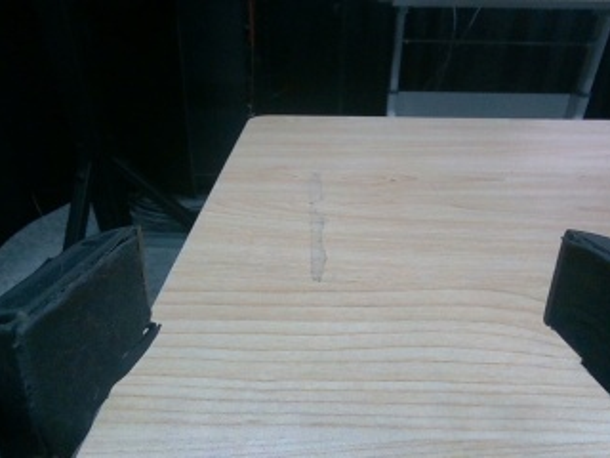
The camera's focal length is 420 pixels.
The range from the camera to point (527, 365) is 0.17 metres.
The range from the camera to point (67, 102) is 1.15 metres.
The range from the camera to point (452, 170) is 0.36 metres.
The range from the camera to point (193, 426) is 0.15 metres.
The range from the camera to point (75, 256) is 0.07 metres.
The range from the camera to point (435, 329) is 0.19 metres.
